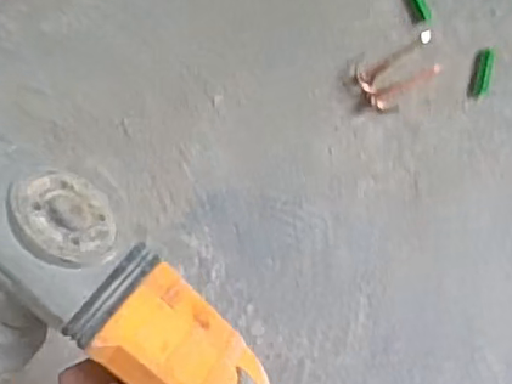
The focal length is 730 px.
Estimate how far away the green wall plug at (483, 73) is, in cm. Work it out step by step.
Endpoints: (486, 48), (479, 98)
Actual span ≈ 2.9 cm
Span in the image = √((486 - 479)² + (98 - 48)²) = 50 px
Depth = focal length × actual span / span in the image = 730 × 2.9 / 50 = 42.3 cm
